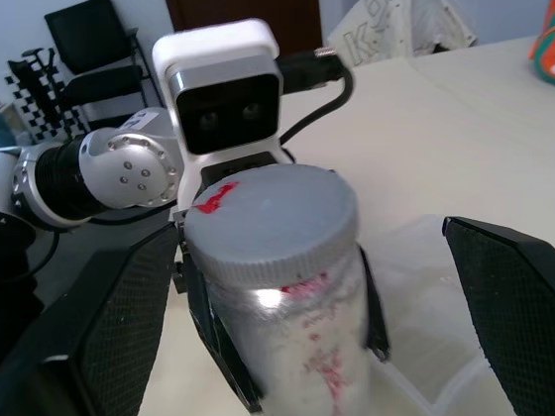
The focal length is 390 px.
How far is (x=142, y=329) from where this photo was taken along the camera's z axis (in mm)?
77

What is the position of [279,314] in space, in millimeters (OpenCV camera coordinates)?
(1, 25, 92)

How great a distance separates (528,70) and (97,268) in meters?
0.69

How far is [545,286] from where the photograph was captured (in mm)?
65

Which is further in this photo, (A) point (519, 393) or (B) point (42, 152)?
(B) point (42, 152)

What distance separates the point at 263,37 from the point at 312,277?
99 millimetres

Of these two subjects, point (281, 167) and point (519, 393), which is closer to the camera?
point (519, 393)

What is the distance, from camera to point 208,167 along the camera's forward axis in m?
0.18

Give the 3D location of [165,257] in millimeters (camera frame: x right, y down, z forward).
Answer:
(-25, 11, 87)

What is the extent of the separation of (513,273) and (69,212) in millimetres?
291

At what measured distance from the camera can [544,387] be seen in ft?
0.21

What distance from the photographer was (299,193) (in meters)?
0.11

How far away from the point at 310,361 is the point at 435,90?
0.56m

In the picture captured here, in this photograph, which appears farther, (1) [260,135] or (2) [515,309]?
(1) [260,135]

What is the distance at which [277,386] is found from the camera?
0.354 ft

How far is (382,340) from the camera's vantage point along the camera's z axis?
0.12 meters

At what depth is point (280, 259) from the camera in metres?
0.09
